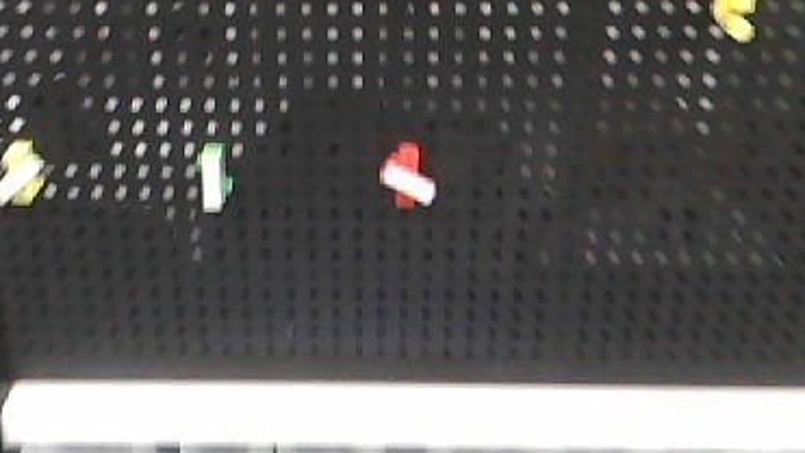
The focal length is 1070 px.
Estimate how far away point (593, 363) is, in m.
0.786
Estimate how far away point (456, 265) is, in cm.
75.2
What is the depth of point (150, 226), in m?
0.740
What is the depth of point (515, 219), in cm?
73.1
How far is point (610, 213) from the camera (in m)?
0.727
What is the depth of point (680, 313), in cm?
76.6
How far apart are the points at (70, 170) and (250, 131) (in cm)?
12.7
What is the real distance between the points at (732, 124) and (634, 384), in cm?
20.8
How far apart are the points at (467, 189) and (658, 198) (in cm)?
12.8
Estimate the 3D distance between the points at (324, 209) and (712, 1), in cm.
28.4
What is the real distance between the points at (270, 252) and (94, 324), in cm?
14.3
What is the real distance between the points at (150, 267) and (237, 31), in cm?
18.8
